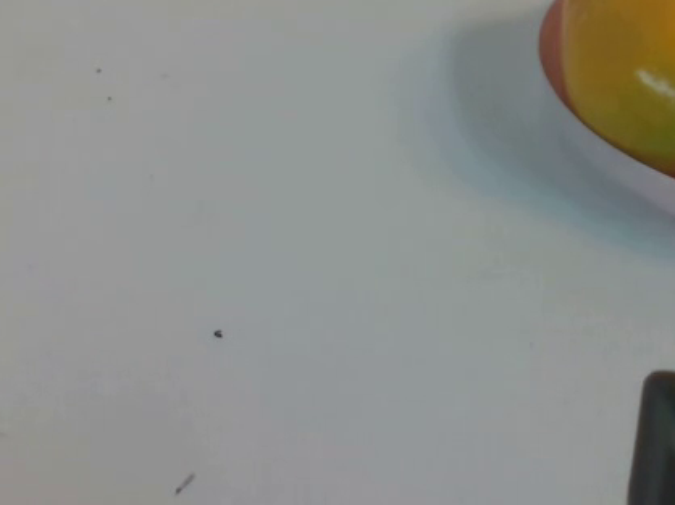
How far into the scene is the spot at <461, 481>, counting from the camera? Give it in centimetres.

I'd estimate 25.1 cm.

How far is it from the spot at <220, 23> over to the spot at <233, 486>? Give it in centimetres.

Close to 22.6 cm.

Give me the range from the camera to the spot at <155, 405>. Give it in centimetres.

The camera is 27.1 cm from the spot at <155, 405>.

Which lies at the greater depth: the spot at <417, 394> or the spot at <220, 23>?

Probably the spot at <220, 23>.

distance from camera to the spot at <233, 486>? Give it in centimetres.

About 25.2 cm from the camera.

